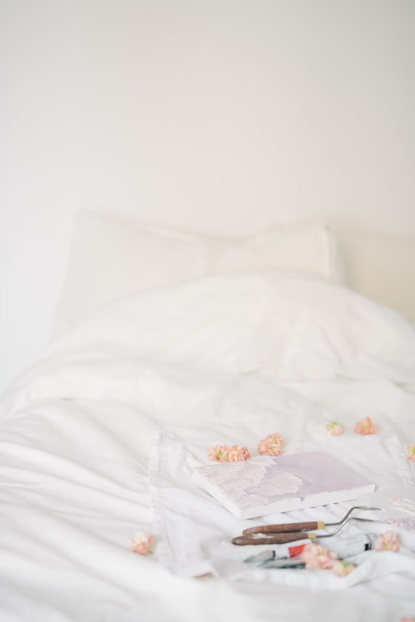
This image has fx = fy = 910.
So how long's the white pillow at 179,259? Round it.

0.6 m.

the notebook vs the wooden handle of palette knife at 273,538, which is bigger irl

The notebook.

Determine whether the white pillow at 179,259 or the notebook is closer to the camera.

The notebook.

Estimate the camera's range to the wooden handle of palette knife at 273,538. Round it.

1.1 m.

